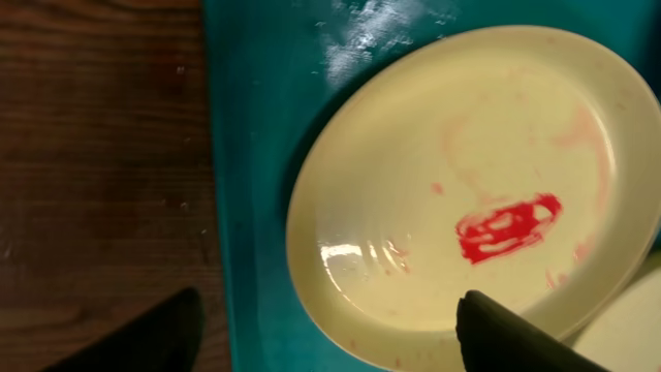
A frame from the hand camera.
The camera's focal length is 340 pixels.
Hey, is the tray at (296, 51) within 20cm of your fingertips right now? yes
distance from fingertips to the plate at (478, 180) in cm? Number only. 11.3
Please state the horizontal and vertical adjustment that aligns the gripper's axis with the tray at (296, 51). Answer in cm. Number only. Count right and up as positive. (-1.4, 6.1)
